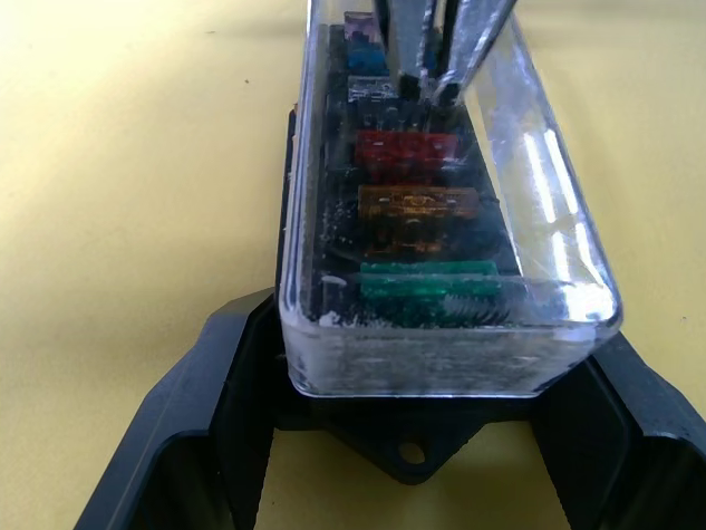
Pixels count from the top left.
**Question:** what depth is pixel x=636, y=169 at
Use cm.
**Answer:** 13.5 centimetres

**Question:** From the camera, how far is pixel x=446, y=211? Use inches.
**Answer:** 2.8 inches

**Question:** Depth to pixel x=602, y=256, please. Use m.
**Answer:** 0.064 metres

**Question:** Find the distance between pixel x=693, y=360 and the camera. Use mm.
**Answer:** 99 millimetres

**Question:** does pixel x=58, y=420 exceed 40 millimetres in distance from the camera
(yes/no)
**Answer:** Yes

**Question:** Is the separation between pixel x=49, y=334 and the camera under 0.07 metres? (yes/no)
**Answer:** No

